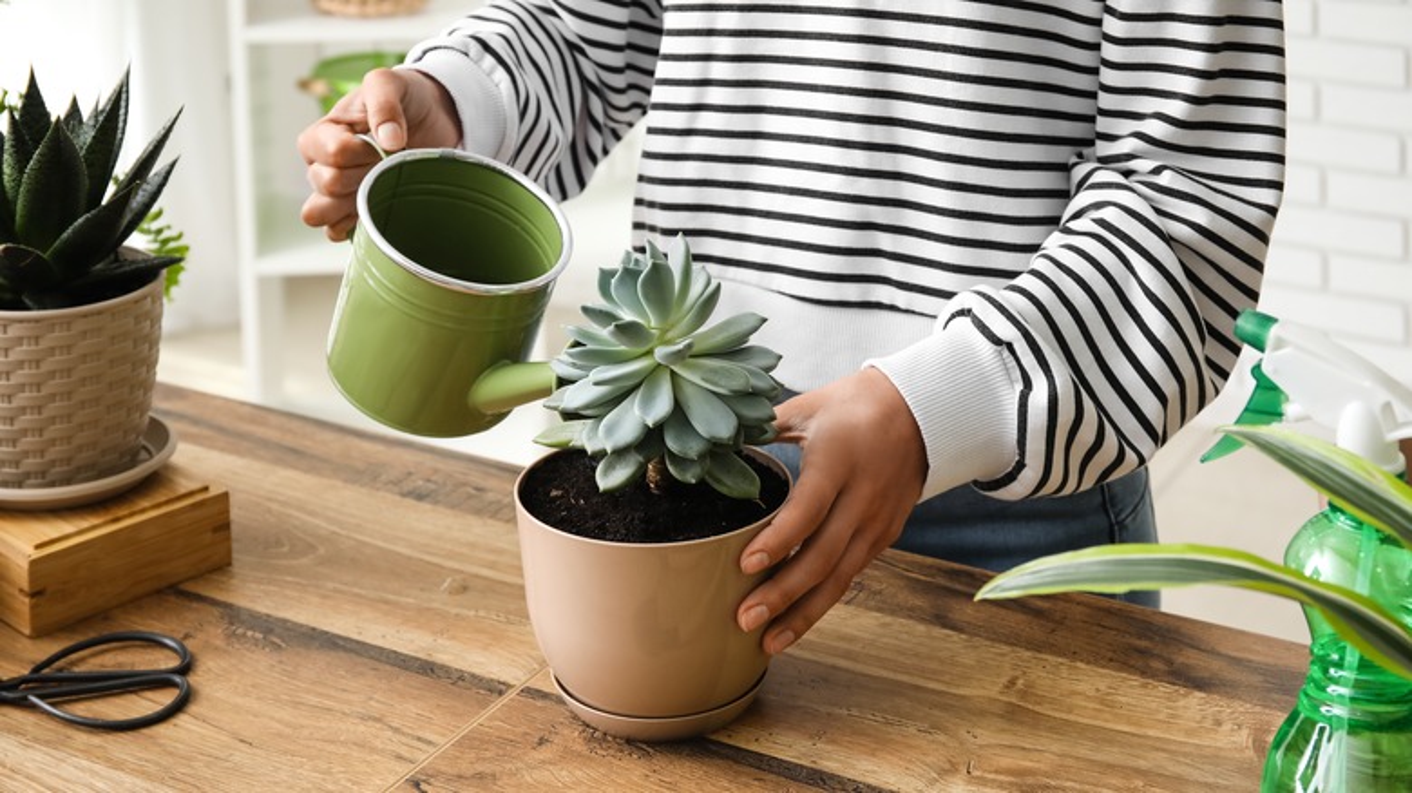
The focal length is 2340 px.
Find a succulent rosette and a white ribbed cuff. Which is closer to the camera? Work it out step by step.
Succulent rosette: at (665, 379), depth: about 117.4 cm
White ribbed cuff: at (958, 404), depth: about 130.9 cm
Depths: 117.4 < 130.9
Answer: succulent rosette
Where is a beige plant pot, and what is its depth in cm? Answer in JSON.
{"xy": [643, 627], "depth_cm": 123.0}
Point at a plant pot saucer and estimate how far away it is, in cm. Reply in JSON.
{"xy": [659, 723], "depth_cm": 126.4}
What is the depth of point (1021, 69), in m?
1.529
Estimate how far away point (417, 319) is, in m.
1.288
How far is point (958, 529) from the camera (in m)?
1.672
